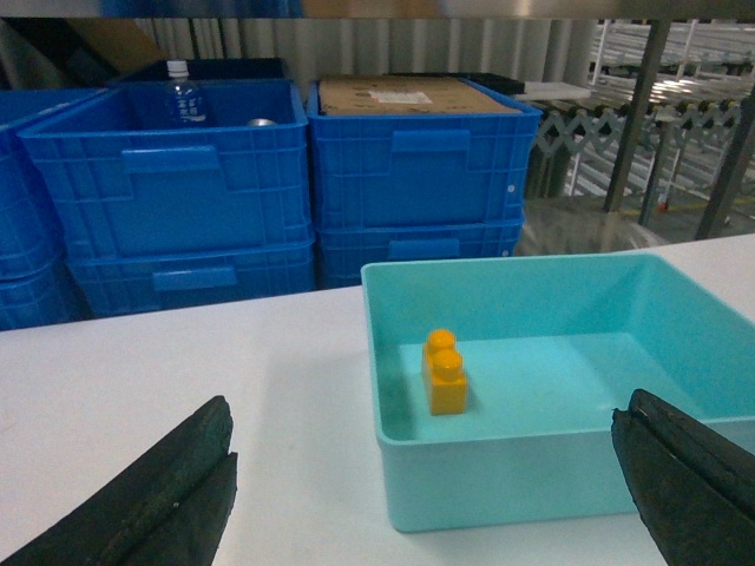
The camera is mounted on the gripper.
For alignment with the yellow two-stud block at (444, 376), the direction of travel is right.
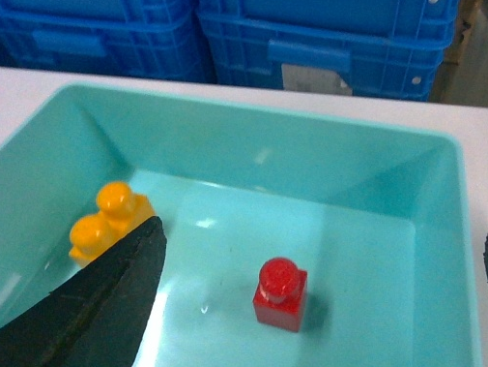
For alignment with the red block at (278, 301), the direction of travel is left.
